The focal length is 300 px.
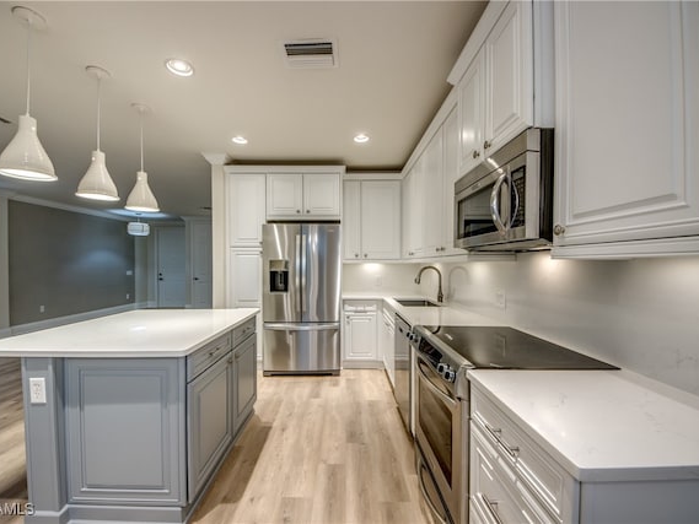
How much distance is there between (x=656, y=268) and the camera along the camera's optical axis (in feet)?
3.39

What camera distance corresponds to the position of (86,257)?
6.76m

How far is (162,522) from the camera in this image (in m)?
1.52

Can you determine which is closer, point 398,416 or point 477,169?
point 477,169

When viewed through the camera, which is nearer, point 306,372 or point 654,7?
point 654,7

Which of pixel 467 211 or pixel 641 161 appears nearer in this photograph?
pixel 641 161

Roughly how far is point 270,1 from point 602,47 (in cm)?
142

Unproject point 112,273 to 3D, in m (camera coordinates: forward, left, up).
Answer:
(7.57, 6.17, -0.29)

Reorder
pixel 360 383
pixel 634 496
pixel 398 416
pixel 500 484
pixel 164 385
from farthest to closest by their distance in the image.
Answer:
pixel 360 383, pixel 398 416, pixel 164 385, pixel 500 484, pixel 634 496

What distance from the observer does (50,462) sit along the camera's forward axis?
4.75 ft

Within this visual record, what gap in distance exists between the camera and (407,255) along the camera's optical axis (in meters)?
3.59

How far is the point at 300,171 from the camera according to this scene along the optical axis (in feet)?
12.0

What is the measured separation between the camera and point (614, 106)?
852 mm

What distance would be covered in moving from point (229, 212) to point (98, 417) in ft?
8.39

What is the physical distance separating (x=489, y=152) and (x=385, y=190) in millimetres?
2546

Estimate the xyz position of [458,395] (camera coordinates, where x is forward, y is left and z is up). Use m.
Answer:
(1.21, -0.44, -0.54)

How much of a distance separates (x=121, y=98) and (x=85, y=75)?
0.95 feet

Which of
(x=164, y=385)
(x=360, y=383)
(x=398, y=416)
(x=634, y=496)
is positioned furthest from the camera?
(x=360, y=383)

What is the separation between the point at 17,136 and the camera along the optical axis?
1.50 metres

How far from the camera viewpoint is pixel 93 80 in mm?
2044

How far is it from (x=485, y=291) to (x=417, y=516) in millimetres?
1497

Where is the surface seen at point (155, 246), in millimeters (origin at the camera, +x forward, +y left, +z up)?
(8643, 5743, 472)

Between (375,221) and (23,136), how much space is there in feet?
10.4
